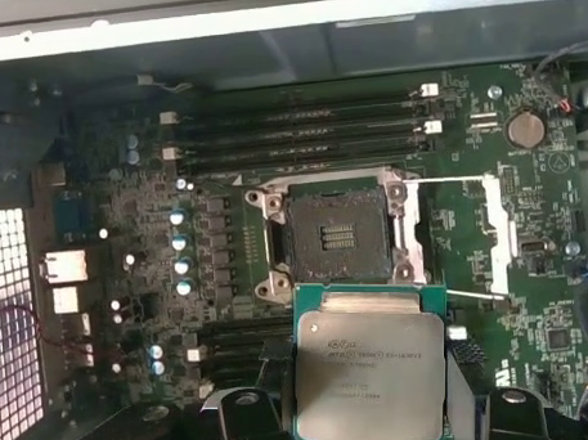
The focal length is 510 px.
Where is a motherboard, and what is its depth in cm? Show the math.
Position in the image: (221, 200)
Edge pixels: (49, 270), (583, 236)
Size in pixels = sqrt((583 - 49)**2 + (270 - 236)**2) = 535 px
Physical size ~ 30.3 cm
Depth = focal length * physical size / size in pixels = 510 * 30.3 / 535 = 28.9 cm
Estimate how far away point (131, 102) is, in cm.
29.8
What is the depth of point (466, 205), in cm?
29.8
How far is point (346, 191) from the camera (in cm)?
29.9
